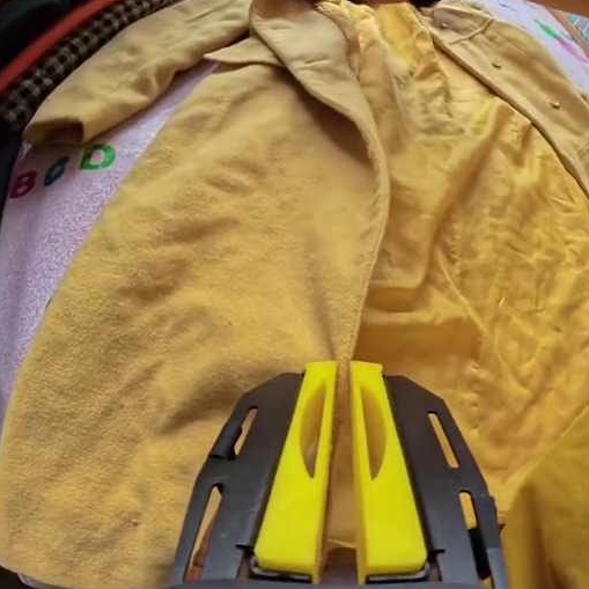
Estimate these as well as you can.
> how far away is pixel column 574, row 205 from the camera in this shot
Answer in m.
0.333 meters
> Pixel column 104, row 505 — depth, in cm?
16.3 centimeters
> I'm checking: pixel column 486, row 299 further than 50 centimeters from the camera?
no
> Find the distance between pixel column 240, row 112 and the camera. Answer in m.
0.291 meters
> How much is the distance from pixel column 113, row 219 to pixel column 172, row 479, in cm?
19.3 centimeters
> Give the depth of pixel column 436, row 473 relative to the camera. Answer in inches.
2.7 inches
